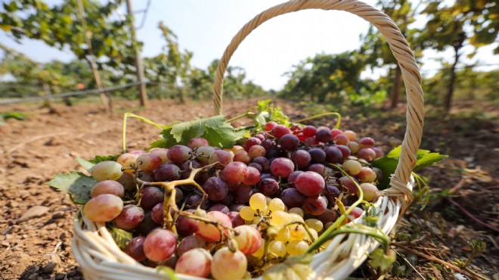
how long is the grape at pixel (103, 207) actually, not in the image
approximately 23mm

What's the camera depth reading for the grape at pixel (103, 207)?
approximately 158mm

